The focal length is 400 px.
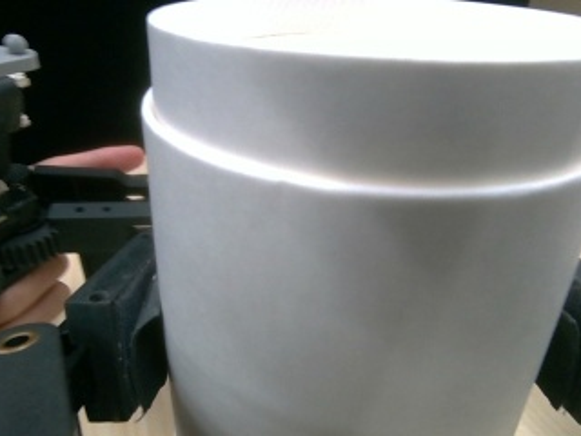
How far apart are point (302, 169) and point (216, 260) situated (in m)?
0.016

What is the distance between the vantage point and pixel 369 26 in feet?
0.219

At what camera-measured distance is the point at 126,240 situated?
0.536ft

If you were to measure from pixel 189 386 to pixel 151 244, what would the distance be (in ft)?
0.113

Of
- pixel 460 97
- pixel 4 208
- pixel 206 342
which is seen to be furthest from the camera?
pixel 4 208

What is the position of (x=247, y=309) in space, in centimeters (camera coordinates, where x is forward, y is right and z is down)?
(4.9, -0.5, 1.1)

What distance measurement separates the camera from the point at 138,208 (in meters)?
0.165

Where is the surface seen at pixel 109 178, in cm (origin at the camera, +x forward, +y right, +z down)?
(16.9, -7.7, -1.7)

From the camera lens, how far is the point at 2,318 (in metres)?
0.149

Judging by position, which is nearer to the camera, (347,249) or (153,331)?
(347,249)

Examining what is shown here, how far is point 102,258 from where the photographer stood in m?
0.170

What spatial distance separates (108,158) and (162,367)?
6.08 inches

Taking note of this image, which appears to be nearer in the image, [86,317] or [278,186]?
[278,186]

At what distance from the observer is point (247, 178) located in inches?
1.61

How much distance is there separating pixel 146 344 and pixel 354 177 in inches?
2.07

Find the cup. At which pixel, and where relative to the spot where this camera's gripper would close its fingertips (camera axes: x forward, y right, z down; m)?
(367,226), offset (-0.072, -0.003, -0.006)

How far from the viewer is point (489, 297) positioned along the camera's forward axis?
4.5 cm

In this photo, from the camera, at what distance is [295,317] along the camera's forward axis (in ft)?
0.153
